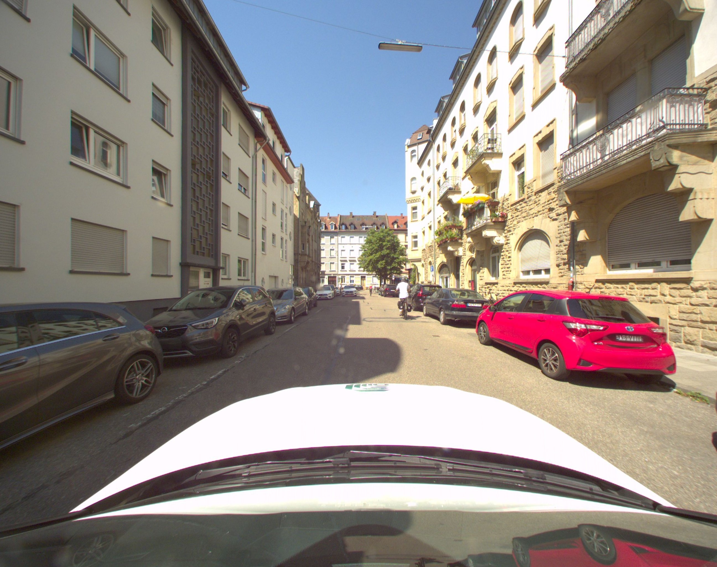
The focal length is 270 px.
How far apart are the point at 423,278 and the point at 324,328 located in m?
24.3

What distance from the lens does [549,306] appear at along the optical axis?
15.7 feet

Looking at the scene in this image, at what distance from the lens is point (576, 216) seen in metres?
8.39

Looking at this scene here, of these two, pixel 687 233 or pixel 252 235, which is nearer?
pixel 687 233

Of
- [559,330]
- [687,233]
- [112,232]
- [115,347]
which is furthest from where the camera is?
[112,232]

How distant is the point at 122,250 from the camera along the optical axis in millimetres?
8599

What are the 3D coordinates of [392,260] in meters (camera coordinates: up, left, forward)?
(3.30, -4.65, 42.90)

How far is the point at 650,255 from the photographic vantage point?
7.05 metres

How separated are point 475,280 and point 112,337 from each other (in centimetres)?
1801

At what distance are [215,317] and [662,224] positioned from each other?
10916 millimetres

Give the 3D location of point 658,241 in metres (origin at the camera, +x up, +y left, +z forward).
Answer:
(1.01, -7.54, 6.85)

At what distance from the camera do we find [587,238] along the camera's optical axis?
8.40m

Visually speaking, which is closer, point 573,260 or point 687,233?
point 687,233

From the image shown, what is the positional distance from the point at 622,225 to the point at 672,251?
59.2 inches

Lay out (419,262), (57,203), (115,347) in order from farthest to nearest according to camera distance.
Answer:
(419,262), (57,203), (115,347)

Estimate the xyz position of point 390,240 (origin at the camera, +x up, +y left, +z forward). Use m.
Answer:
(6.86, -4.50, 45.13)

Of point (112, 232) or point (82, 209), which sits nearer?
point (82, 209)

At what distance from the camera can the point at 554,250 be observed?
1022cm

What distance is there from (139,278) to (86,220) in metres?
2.37

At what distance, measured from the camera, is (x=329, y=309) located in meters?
16.6

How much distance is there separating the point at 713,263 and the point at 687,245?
66cm

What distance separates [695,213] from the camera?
18.6 ft

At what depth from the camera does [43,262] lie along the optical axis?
6.36 m
